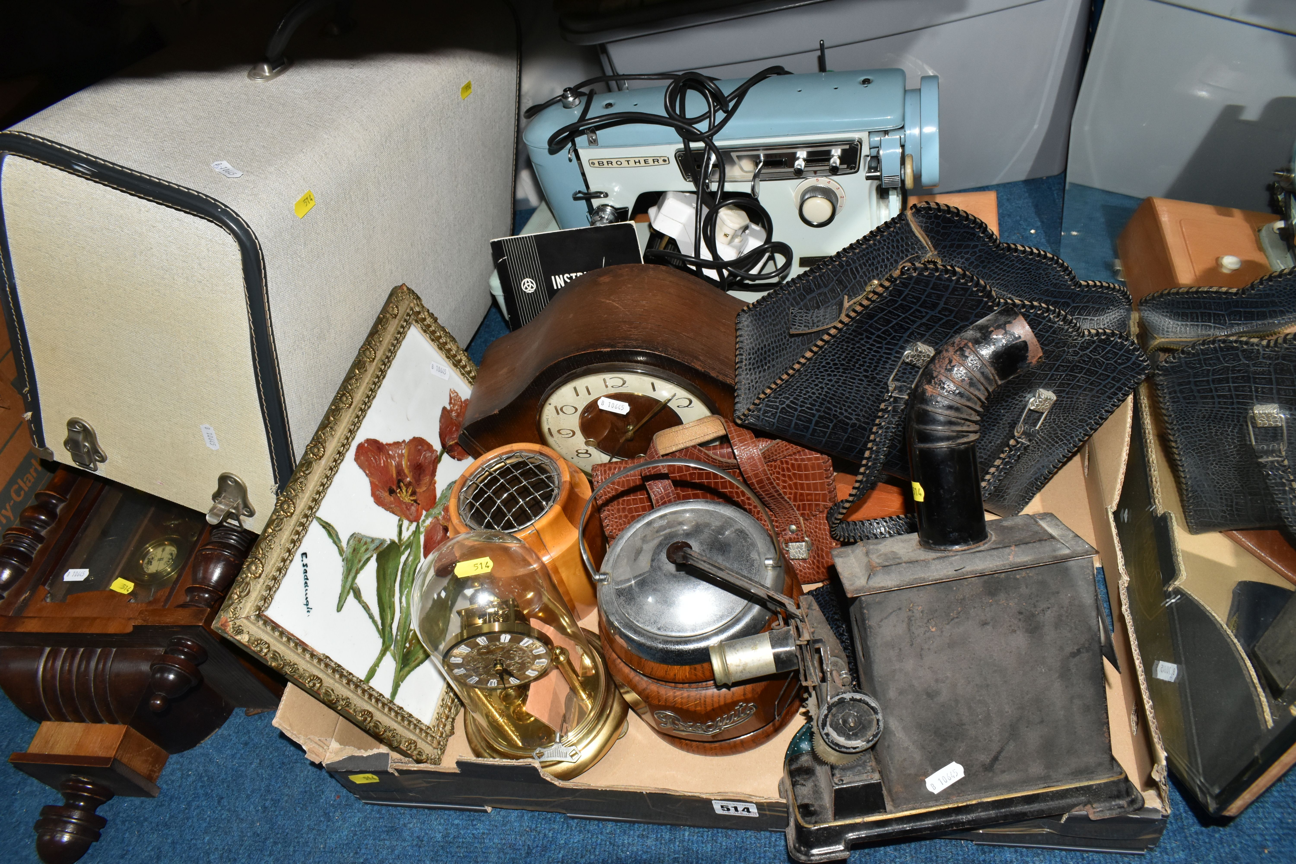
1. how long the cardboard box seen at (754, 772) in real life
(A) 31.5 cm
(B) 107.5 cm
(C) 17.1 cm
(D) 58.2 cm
D
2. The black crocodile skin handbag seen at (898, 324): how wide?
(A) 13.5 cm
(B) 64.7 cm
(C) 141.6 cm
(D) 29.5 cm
D
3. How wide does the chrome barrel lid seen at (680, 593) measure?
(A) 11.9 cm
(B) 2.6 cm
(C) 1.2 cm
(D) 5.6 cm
A
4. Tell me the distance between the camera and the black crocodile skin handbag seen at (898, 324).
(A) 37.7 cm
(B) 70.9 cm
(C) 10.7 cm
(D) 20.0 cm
B
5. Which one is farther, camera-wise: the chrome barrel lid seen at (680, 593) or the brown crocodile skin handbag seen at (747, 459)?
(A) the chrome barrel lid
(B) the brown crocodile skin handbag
B
